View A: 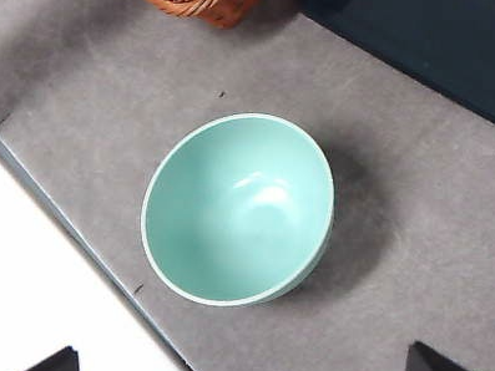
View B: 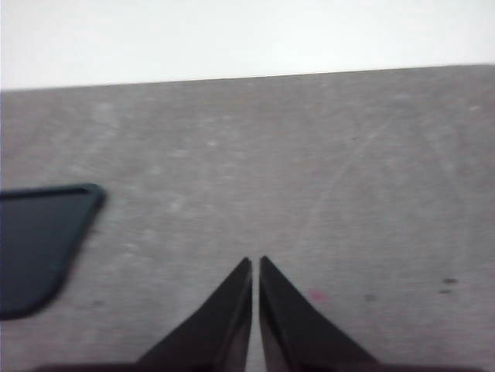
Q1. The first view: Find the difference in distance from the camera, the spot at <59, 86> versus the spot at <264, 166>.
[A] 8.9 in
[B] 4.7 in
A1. [B]

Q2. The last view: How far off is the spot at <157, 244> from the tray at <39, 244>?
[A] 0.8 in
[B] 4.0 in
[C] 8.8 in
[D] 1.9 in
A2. [B]

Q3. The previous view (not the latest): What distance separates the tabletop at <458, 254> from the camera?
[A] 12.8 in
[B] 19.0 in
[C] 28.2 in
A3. [A]

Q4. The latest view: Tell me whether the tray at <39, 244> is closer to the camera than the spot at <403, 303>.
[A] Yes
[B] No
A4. [B]

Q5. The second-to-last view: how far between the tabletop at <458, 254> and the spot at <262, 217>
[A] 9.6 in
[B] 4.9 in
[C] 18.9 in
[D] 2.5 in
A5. [B]

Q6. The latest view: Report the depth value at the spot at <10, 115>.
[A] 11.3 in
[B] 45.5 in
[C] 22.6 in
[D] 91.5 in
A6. [C]

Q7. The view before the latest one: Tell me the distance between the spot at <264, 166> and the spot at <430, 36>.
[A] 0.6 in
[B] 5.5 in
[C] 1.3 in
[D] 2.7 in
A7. [B]

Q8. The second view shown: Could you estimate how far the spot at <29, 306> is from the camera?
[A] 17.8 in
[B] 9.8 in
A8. [B]

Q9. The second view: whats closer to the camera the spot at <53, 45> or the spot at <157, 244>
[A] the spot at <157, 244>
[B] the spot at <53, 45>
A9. [A]

